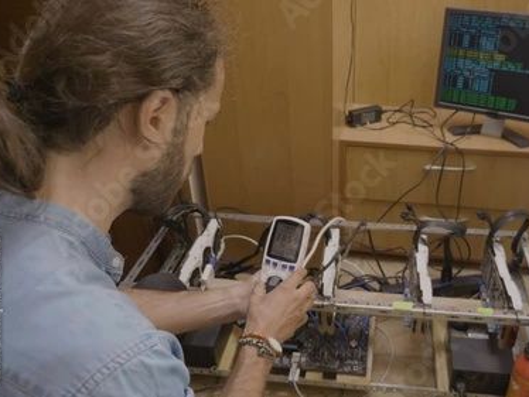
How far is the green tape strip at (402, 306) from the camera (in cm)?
136.6
